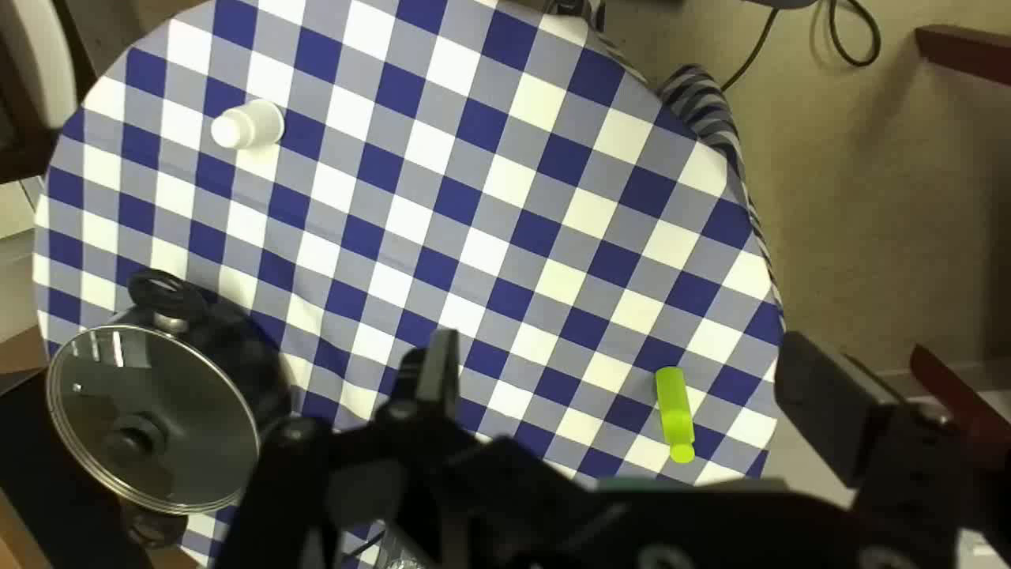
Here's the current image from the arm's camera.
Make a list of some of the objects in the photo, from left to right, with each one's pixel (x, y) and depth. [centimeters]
black pot with glass lid: [169, 404]; 60.4 cm
white plastic bottle: [257, 122]; 55.8 cm
blue checkered tablecloth: [362, 178]; 60.1 cm
lime green bottle: [677, 423]; 55.0 cm

